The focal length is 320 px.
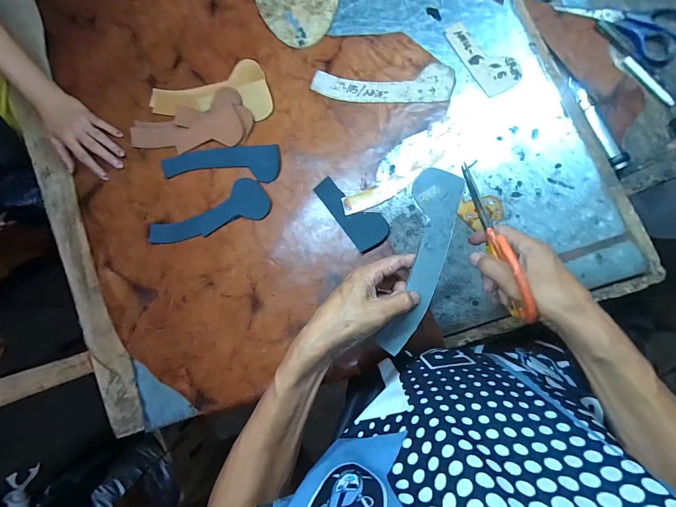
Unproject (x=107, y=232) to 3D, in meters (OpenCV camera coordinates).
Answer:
(-0.402, -0.037, 0.563)

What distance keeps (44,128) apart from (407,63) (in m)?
0.636

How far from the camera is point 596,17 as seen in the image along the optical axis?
0.453 m

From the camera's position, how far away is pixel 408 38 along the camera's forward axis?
1.588 feet

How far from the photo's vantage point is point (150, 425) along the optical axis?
1.757ft

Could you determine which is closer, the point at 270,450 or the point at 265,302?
the point at 270,450

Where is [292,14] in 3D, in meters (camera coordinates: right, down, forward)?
(-0.072, -0.379, 0.511)

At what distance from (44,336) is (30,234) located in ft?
1.441

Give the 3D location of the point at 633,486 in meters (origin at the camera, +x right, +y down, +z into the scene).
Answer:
(0.184, 0.145, 0.201)

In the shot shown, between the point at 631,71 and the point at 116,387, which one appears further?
the point at 116,387

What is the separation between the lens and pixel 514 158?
44.7cm

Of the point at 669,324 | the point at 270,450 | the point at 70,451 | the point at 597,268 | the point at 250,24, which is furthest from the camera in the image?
the point at 669,324

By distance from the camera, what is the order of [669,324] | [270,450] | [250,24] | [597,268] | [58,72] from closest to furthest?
[270,450] → [597,268] → [250,24] → [58,72] → [669,324]

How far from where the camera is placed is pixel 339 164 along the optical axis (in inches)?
19.40

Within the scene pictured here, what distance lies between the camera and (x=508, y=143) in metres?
0.448

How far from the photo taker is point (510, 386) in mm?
320

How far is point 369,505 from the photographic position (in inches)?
8.67

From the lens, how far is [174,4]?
0.545 meters

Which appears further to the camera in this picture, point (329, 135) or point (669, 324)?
point (669, 324)

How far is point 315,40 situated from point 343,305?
44.1 centimetres

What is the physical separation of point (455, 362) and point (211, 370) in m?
0.370

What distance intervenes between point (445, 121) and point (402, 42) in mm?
141

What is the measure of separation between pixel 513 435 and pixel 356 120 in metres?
0.434
